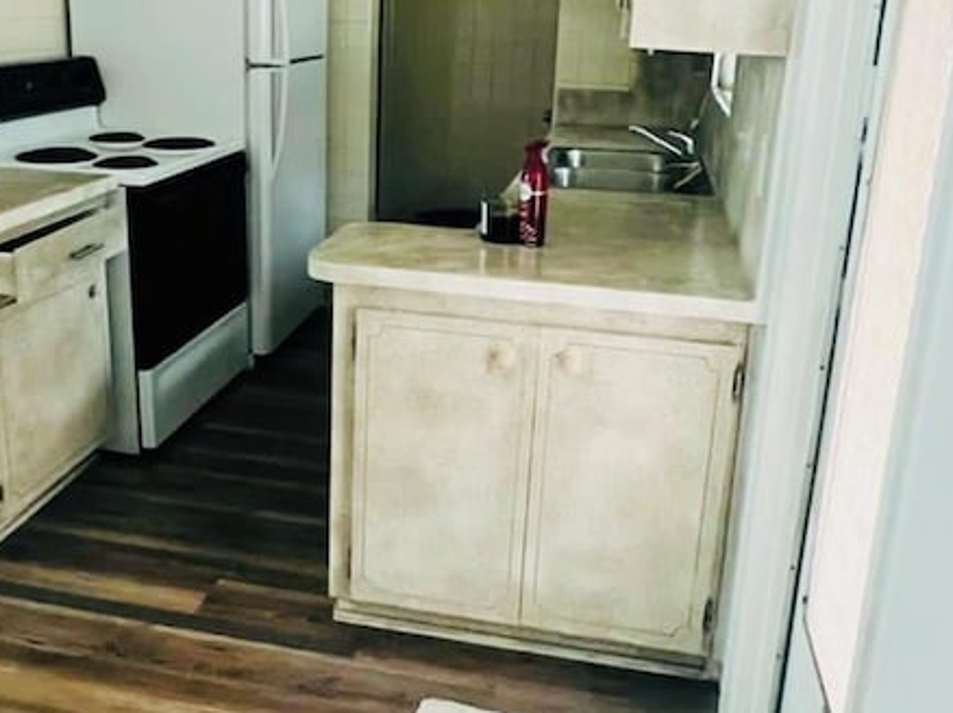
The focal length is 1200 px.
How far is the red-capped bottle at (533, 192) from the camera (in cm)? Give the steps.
Edge pixels: (538, 138), (532, 247)
Physical size ≈ 25.1 cm
Size in the image = √((538 - 532)² + (247 - 138)²) = 109 px
Distance = focal length · physical size / size in the image = 1200 · 25.1 / 109 = 276.3 cm
